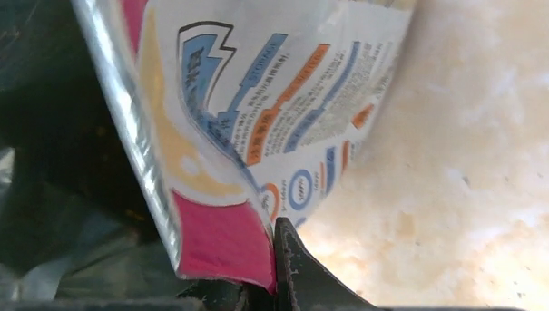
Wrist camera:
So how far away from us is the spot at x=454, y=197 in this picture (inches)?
Maybe 11.1 inches.
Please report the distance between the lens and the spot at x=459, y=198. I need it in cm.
27.9 centimeters from the camera.
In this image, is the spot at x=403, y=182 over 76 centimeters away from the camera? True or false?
false
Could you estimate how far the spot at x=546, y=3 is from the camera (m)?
0.252 meters.
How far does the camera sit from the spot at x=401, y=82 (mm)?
312 millimeters, roughly.
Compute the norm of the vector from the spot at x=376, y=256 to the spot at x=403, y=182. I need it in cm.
Approximately 6.5 centimeters.
